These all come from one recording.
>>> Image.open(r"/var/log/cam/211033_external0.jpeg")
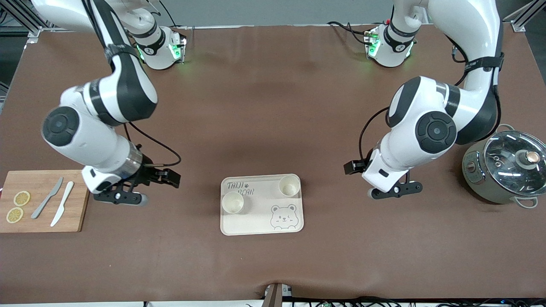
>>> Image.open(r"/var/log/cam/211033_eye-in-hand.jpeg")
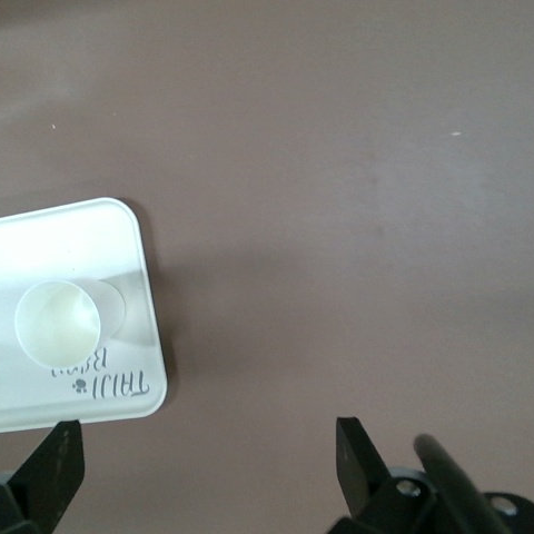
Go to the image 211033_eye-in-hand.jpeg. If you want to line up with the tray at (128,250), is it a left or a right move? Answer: left
